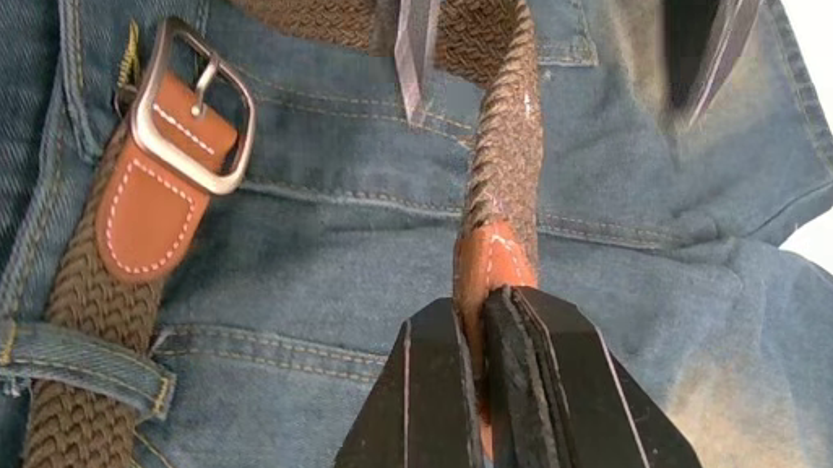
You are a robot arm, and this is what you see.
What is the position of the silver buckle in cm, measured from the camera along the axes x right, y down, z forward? (-8.2, -3.3, 17.6)
